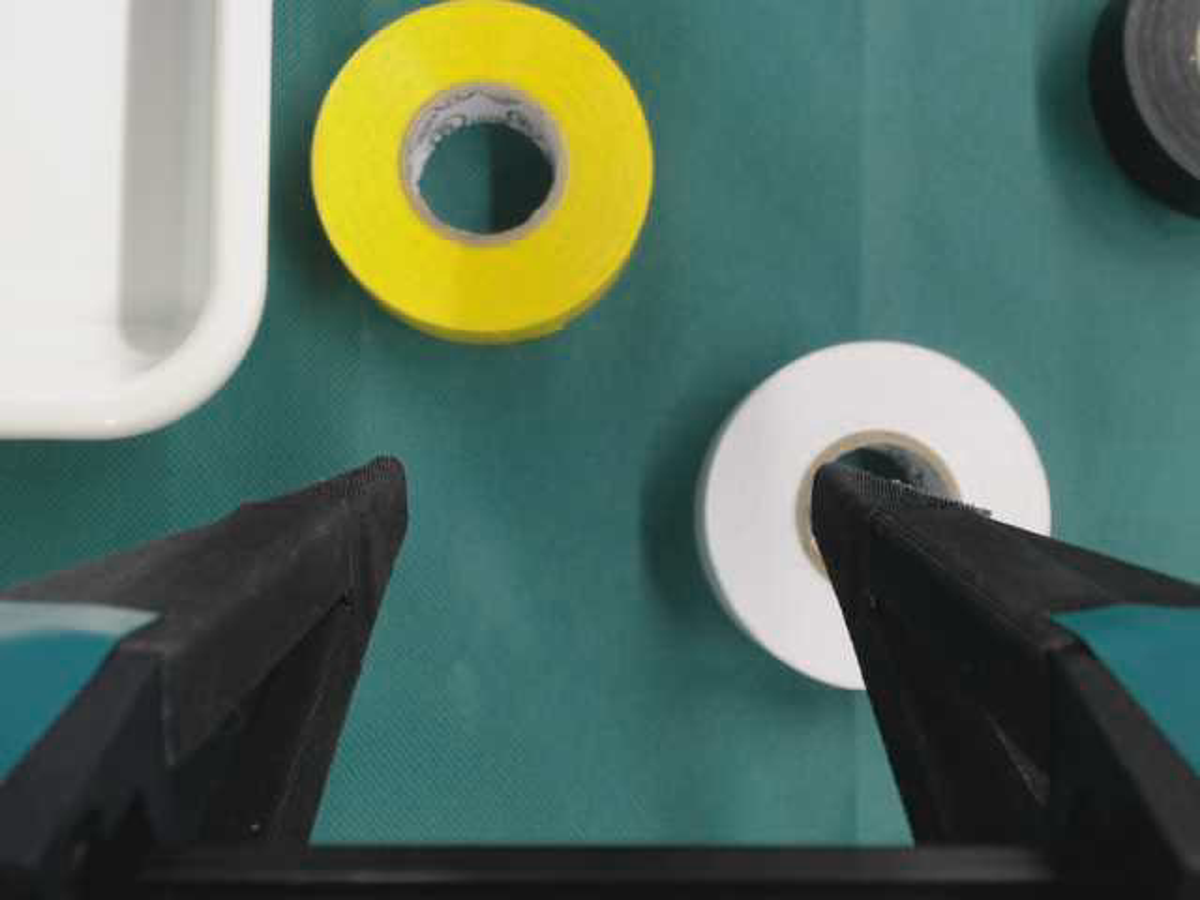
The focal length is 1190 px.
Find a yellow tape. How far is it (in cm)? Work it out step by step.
Position in the image: (460, 64)
Endpoints: (362, 46), (604, 289)
Span in pixels = sqrt((604 - 362)^2 + (289 - 46)^2) = 343 px
Actual span: about 7.4 cm
Depth = focal length * actual span / span in pixels = 1190 * 7.4 / 343 = 25.7 cm
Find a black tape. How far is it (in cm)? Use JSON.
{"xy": [1144, 47], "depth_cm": 26.8}
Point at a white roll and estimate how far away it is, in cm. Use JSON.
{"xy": [902, 402], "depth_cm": 25.9}
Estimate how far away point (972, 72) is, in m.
0.284
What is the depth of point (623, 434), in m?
0.272
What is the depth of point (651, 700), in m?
0.267
